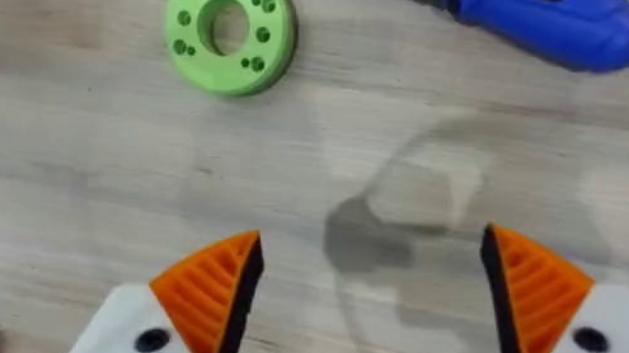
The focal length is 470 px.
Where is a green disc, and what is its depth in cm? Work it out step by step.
Pixel: (240, 73)
Opposite edges: (167, 45), (294, 45)
Span in the image = 294 - 167 = 127 px
Actual span ≈ 8.8 cm
Depth = focal length · actual span / span in the image = 470 · 8.8 / 127 = 32.6 cm
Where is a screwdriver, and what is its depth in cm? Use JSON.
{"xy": [585, 32], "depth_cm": 26.0}
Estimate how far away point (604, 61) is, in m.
0.258
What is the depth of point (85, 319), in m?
0.392
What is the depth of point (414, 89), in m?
0.317
